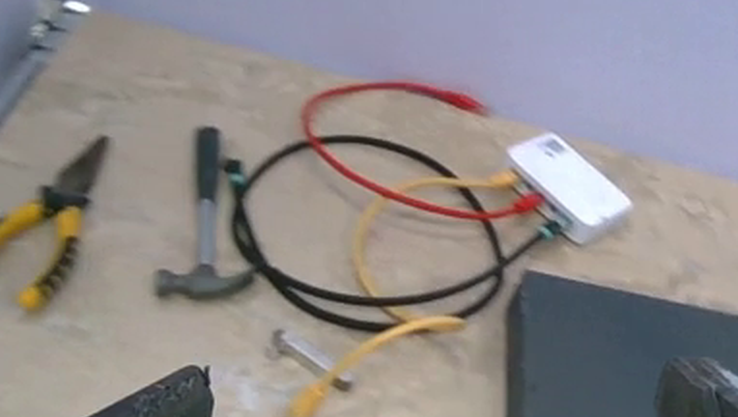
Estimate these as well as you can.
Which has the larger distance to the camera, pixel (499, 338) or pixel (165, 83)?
Pixel (165, 83)

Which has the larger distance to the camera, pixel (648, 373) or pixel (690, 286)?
Pixel (690, 286)

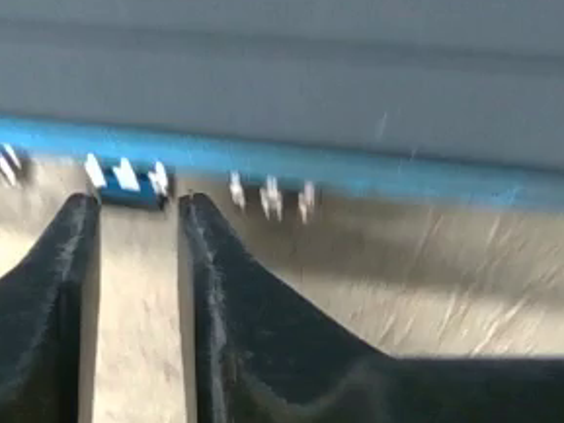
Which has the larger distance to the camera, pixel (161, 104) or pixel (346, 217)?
Pixel (346, 217)

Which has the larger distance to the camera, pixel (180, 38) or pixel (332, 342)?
Pixel (180, 38)

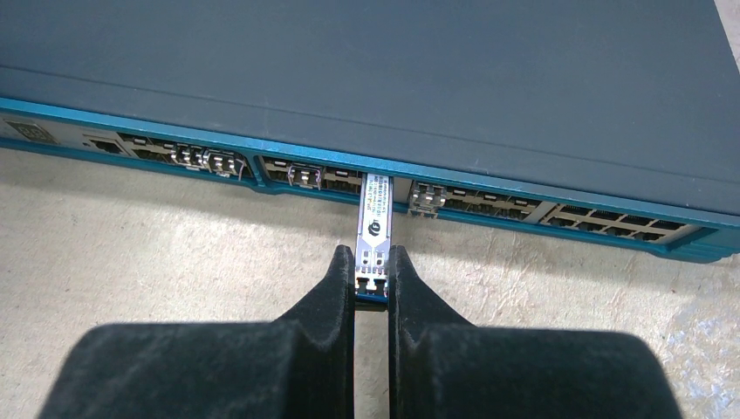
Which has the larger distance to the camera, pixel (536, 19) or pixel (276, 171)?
Pixel (536, 19)

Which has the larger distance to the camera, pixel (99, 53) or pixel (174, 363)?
Pixel (99, 53)

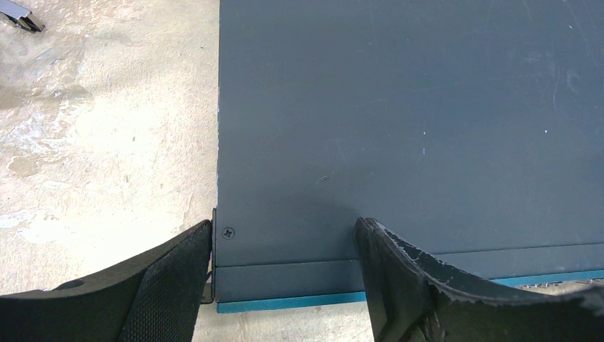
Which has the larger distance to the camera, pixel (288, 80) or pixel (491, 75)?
Pixel (491, 75)

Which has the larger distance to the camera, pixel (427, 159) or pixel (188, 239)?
Pixel (427, 159)

